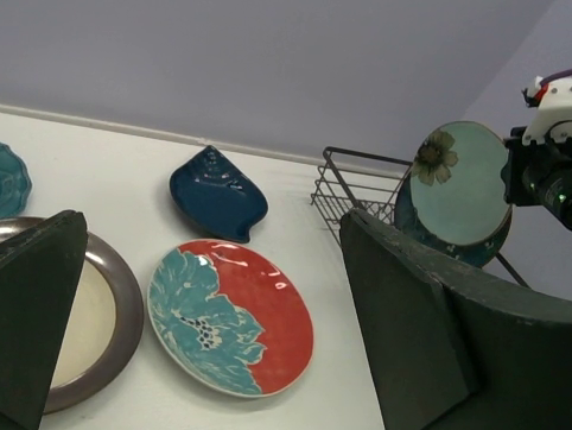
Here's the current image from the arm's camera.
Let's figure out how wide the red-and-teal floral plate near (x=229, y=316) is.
20.9 centimetres
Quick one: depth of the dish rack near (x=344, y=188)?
75.7 centimetres
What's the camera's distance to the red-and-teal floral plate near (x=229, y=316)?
56.7 centimetres
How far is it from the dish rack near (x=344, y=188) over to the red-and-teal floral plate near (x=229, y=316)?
30.5 centimetres
